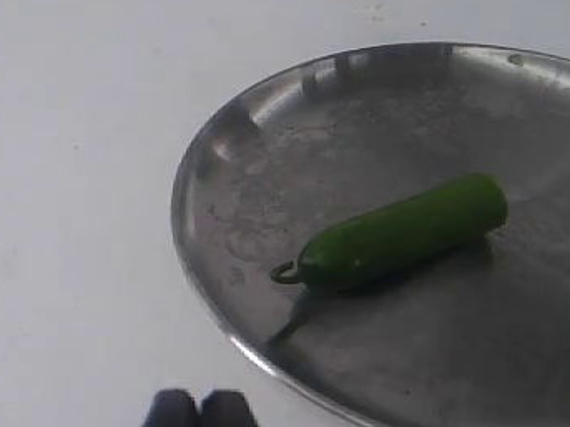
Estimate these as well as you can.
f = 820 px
check: width of the green vegetable near (402, 230) < 1 cm? Answer yes or no.
No.
how long the green vegetable near (402, 230) in real life
Give it in cm. Round it.
10 cm.
